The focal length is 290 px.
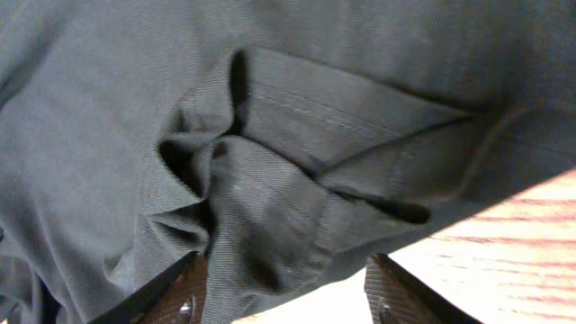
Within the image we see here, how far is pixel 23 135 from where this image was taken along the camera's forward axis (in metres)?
0.230

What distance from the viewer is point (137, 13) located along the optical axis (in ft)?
0.511

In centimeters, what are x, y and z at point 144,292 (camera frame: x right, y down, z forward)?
(-3.2, 3.0, 6.5)

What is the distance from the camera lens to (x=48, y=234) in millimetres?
243

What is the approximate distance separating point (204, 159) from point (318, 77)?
0.059 metres

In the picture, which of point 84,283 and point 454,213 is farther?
point 84,283

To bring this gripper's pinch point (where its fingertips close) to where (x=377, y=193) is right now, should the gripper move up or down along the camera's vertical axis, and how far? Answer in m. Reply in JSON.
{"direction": "up", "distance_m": 0.022}

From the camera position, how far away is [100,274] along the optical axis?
0.224 meters

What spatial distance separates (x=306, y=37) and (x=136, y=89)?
10.7 cm

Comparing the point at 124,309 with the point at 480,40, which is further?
the point at 480,40

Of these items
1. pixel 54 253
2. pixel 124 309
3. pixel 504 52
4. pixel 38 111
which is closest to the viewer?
pixel 124 309

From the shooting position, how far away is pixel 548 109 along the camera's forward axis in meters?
0.097

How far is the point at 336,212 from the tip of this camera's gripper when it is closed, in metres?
0.036

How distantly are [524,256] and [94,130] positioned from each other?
242 mm

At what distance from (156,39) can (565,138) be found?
0.183 metres

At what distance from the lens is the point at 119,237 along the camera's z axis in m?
0.214

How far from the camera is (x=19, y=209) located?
25.0 cm

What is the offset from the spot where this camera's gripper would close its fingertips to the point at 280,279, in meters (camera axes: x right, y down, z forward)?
(-0.002, 0.019, 0.038)

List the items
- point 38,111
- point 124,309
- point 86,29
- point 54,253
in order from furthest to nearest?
1. point 54,253
2. point 38,111
3. point 86,29
4. point 124,309

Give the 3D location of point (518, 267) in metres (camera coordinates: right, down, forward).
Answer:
(0.092, 0.042, 0.114)

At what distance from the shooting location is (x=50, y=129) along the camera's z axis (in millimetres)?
214

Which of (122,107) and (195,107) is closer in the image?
(195,107)

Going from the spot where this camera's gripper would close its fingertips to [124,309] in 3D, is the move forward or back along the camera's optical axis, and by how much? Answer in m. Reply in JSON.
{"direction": "back", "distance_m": 0.036}

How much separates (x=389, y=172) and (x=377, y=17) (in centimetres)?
6.0

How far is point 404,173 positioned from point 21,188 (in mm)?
312

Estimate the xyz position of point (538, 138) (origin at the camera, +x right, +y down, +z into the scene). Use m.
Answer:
(0.088, -0.008, 0.101)

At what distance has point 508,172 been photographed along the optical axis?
10.6 cm
